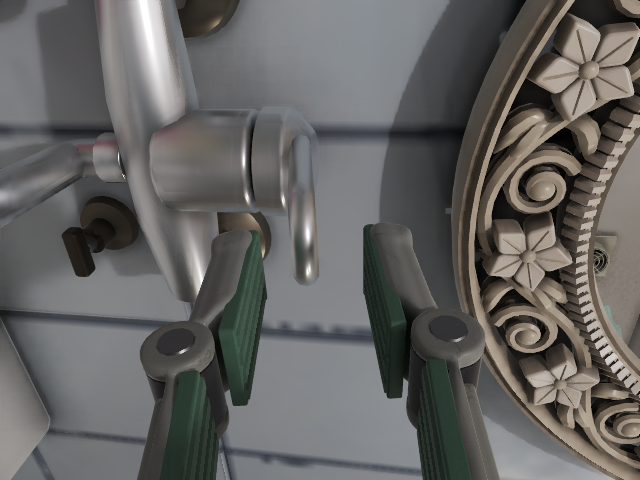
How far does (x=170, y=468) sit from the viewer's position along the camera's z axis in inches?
3.05

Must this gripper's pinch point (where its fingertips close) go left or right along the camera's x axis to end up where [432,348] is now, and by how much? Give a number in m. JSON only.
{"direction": "right", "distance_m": 0.024}

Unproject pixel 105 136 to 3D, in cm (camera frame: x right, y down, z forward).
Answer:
(-10.0, -4.8, 22.9)

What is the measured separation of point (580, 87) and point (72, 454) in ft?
1.739

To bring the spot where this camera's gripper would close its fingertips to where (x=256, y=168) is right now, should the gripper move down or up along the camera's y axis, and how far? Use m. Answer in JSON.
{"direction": "up", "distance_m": 0.043}

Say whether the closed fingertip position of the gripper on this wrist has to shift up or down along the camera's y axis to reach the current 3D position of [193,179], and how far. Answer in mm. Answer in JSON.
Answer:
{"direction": "up", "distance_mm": 40}

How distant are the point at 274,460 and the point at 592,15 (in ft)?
1.329

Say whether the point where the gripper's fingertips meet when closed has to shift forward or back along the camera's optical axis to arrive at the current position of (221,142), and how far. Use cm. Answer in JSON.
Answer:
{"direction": "forward", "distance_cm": 6.7}

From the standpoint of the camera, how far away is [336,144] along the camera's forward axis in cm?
27.7

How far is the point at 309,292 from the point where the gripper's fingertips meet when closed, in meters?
0.201

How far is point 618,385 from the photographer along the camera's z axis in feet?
0.958

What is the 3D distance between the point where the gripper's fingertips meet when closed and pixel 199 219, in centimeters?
11.9

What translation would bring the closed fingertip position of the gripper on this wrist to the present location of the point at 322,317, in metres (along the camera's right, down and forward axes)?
(0.003, 0.041, 0.209)

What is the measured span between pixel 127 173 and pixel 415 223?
0.163m

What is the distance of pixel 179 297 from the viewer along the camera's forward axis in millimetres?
266

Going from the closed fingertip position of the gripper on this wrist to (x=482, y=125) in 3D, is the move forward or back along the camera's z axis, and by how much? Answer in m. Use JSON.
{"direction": "forward", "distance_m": 0.084}

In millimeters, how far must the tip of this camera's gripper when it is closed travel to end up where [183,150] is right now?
103

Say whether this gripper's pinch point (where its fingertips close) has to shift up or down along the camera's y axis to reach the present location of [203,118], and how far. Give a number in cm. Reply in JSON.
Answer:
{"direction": "up", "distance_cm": 6.6}

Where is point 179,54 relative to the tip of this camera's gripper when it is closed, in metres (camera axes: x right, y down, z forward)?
(-0.057, -0.092, 0.070)

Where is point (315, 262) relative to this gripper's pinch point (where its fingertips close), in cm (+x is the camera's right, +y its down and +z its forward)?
(0.0, -0.7, 1.9)
